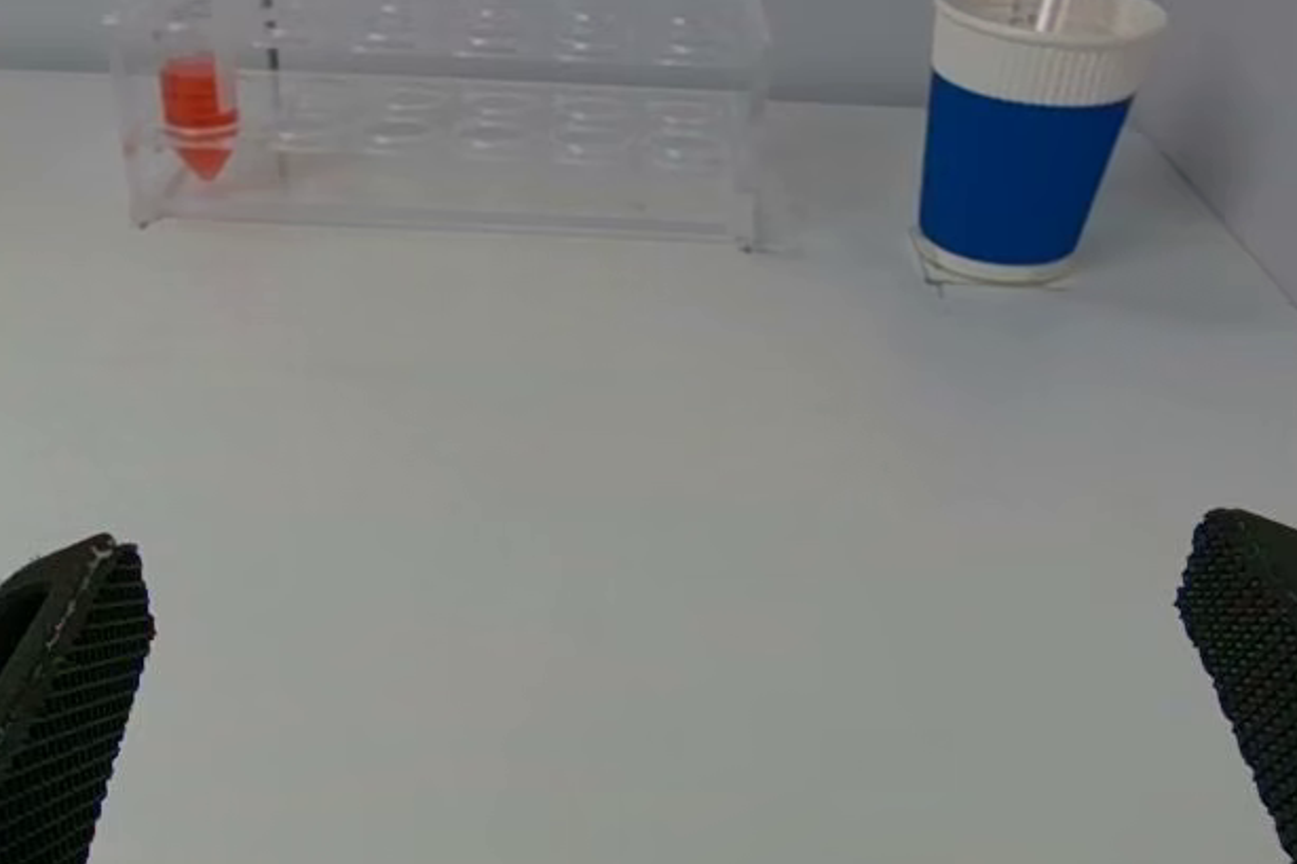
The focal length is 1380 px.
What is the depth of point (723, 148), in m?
0.536
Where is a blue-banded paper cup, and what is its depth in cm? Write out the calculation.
Position in the image: (1031, 85)
Edge pixels: (1028, 282), (1049, 32)
Size in the image = sqrt((1049 - 1028)^2 + (282 - 32)^2) = 251 px
True size: about 8.9 cm
Depth = focal length * true size / size in the image = 1380 * 8.9 / 251 = 48.9 cm
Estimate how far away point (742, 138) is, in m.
0.522
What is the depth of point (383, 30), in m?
0.648
